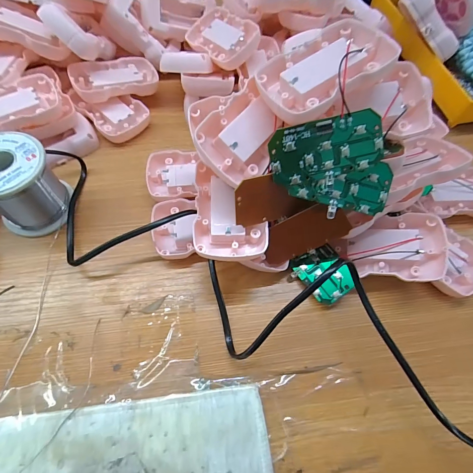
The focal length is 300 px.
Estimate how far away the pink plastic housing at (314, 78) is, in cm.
20.4
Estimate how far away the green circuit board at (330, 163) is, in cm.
20.6
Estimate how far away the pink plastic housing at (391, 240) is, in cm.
25.5
